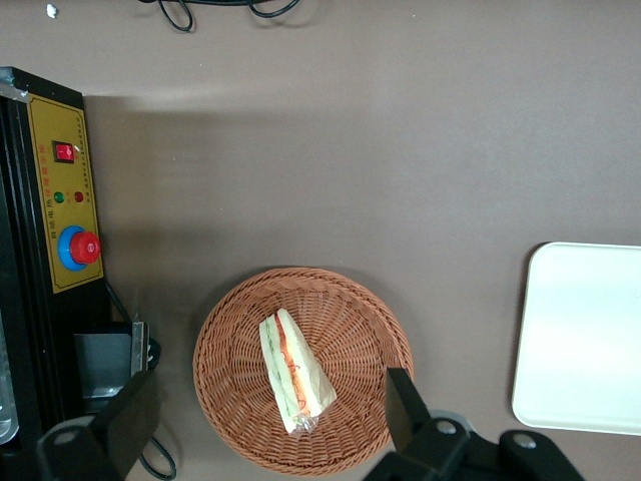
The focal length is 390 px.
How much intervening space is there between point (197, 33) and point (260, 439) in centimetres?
56.7

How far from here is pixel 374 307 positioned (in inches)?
19.19

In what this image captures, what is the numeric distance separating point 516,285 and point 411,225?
167 mm

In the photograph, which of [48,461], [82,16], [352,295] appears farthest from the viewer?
[82,16]

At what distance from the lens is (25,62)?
535 millimetres

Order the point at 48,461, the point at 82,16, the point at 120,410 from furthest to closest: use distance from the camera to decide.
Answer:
the point at 82,16, the point at 120,410, the point at 48,461

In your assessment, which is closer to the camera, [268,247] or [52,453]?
[52,453]

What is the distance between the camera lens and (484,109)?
50.4 cm

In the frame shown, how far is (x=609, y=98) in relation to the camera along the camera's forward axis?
0.492 m

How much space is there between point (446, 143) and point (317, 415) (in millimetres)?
378

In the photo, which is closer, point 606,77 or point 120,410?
point 120,410

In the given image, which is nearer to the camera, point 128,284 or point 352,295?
point 352,295

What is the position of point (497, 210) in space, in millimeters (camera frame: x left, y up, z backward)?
(-234, 47, -520)

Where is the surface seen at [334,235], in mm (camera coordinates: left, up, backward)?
(-15, 14, -540)

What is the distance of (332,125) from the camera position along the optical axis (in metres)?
0.520

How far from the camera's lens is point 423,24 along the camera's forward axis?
19.52 inches

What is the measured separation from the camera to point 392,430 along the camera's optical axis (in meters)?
0.136

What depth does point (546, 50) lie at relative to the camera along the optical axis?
490 millimetres

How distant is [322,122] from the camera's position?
1.708 ft

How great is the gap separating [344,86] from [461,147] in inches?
6.88

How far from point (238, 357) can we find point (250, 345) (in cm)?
2.6

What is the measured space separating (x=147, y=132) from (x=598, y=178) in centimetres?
61.0

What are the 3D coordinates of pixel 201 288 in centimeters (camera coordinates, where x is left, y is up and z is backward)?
(17.6, -6.1, -56.3)
